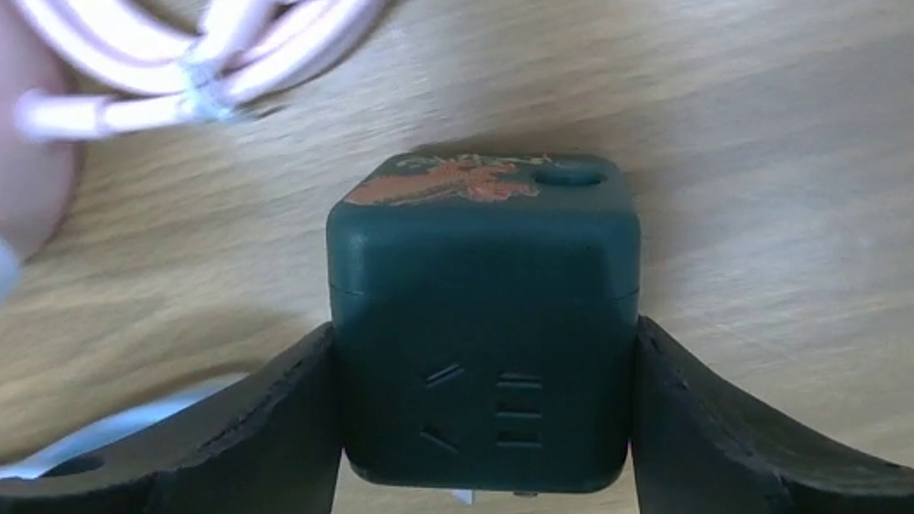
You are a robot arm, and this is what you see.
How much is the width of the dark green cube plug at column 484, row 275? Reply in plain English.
roughly 55 mm
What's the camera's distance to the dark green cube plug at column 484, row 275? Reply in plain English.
It's roughly 121 mm from the lens.
